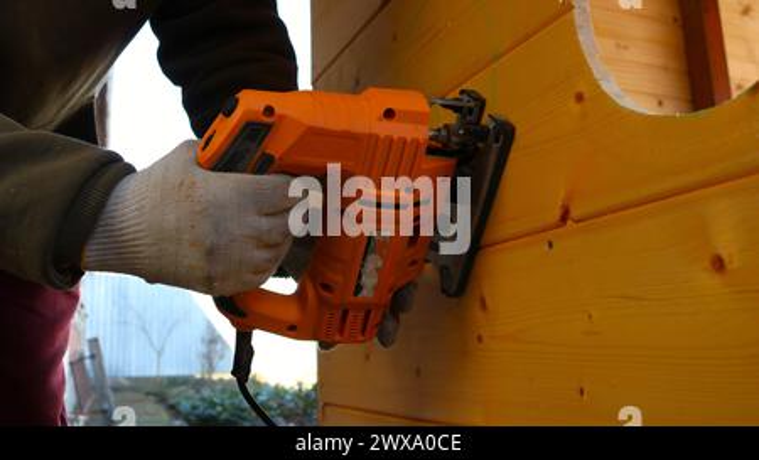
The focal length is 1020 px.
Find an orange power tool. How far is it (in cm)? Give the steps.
Position in the image: (373, 157)
Endpoints: (235, 376), (461, 93)
Size in the image = √((461 - 235)² + (376 - 93)²) = 362 px
Real size ≈ 27.7 cm
Depth = focal length × real size / size in the image = 1020 × 27.7 / 362 = 78.0 cm
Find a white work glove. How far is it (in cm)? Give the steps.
Position in the image: (193, 226)
Endpoints: (95, 230), (287, 224)
Size in the image = √((287 - 95)² + (230 - 224)²) = 192 px
Real size ≈ 14.0 cm
Depth = focal length × real size / size in the image = 1020 × 14.0 / 192 = 74.4 cm
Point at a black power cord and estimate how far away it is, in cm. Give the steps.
Position in the image: (245, 373)
Endpoints: (238, 331), (267, 425)
Size in the image = √((267 - 238)² + (425 - 331)²) = 98 px
Real size ≈ 8.6 cm
Depth = focal length × real size / size in the image = 1020 × 8.6 / 98 = 89.5 cm
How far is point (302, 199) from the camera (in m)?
0.77
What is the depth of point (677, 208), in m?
0.64
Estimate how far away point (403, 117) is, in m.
0.76
